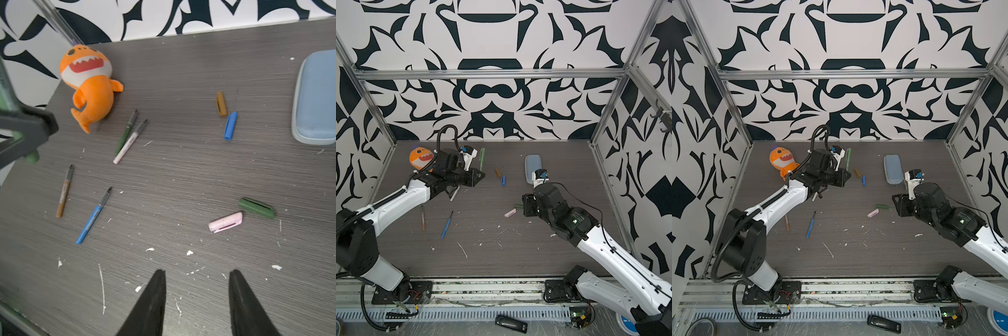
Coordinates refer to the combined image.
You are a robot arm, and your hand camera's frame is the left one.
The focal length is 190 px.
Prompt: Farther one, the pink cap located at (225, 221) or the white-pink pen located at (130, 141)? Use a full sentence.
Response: Checking the pink cap located at (225, 221) against the white-pink pen located at (130, 141), the farther from the camera turns out to be the white-pink pen.

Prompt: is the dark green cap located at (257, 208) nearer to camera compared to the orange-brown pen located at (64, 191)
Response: yep

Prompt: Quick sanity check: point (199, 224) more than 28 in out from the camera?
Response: nope

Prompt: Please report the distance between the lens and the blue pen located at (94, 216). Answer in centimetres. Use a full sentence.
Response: The camera is separated from the blue pen located at (94, 216) by 43.3 cm.

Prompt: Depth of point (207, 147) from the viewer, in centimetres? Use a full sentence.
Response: The estimated depth of point (207, 147) from the camera is 38.4 cm.

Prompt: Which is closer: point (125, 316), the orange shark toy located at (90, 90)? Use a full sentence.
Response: For point (125, 316) versus the orange shark toy located at (90, 90), closer to the camera is point (125, 316).

